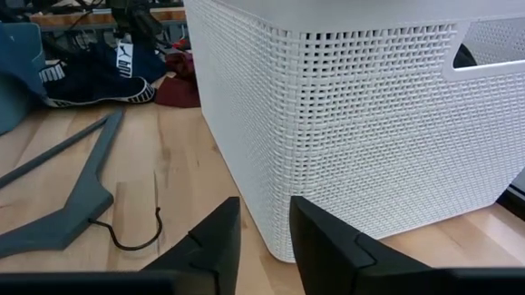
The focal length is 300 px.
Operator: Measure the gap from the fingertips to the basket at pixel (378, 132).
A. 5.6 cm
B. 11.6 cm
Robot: B
